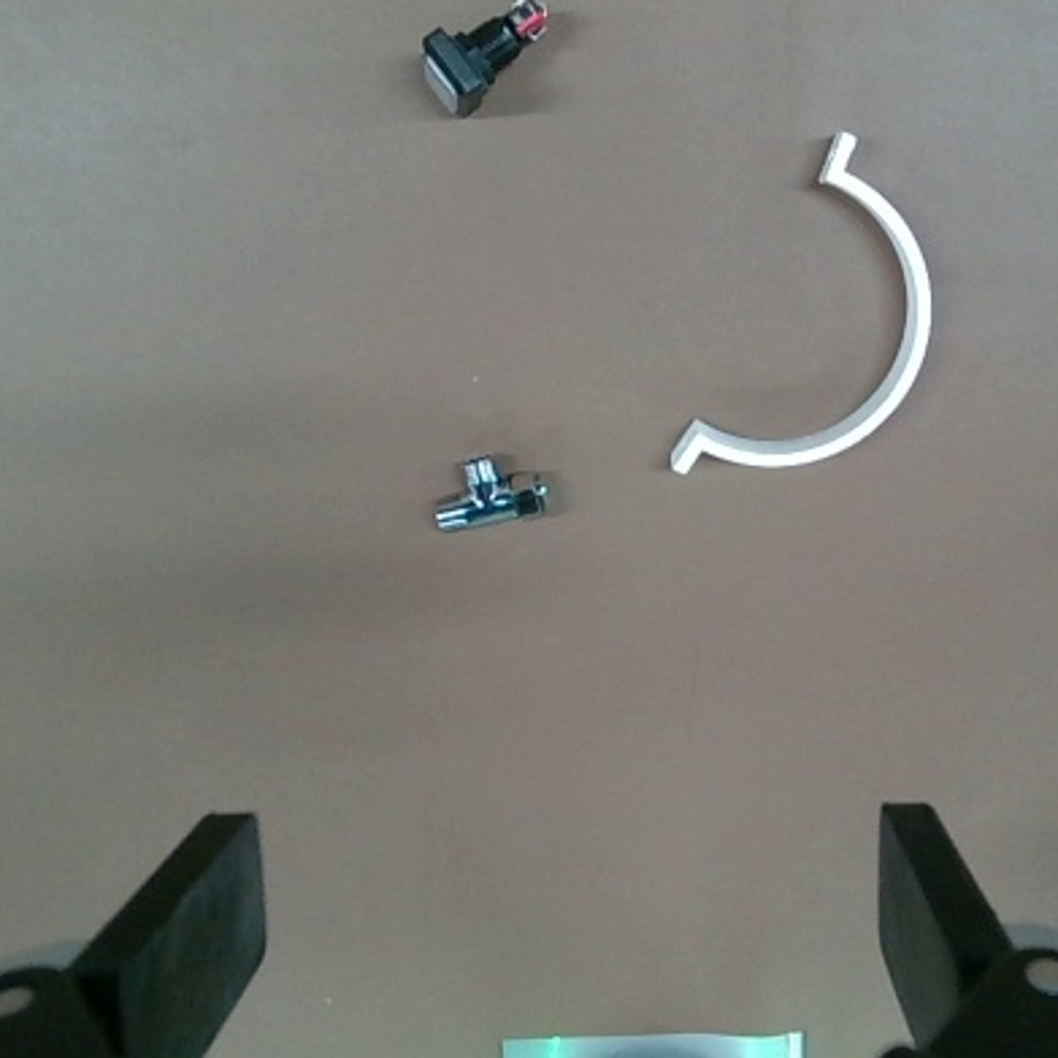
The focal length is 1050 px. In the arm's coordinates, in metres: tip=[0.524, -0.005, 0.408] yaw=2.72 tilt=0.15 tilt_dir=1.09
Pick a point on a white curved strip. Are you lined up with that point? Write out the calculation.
White curved strip: pixel (702, 439)
Where the gripper would land: (628, 373)
Offset right in the image: about 0.038 m
Offset up in the image: about -0.034 m
Image right, in the arm's axes = (cos(yaw), sin(yaw)) = (cos(2.72), sin(2.72)) = (-0.912, 0.409)
Image up, in the arm's axes = (-sin(yaw), cos(yaw)) = (-0.409, -0.912)
Move = offset right * image right + offset up * image up = 0.038 * (-0.912, 0.409) + (-0.034) * (-0.409, -0.912) = (-0.021, 0.047) m
New position = tip + move = (0.524, -0.005) + (-0.021, 0.047) = (0.503, 0.042) m
Length of the move = sqrt((-0.021)^2 + 0.047^2) = 0.051 m
Lined up (within 0.02 m)? 0.051 >= 0.02, so no
